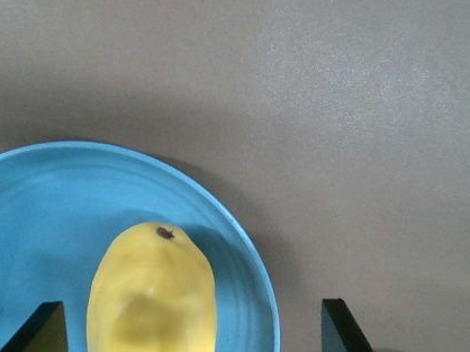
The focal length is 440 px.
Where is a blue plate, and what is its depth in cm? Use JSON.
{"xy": [15, 236], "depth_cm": 22.6}
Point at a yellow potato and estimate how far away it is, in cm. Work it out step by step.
Location: (152, 304)
Endpoints: (87, 322), (216, 322)
Size in pixels = 216 − 87 = 129 px
Physical size ≈ 5.2 cm
Distance from the camera = focal length × physical size ÷ size in pixels = 440 × 5.2 ÷ 129 = 17.7 cm
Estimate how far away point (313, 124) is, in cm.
22.0
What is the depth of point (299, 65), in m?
0.217
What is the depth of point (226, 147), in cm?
22.3
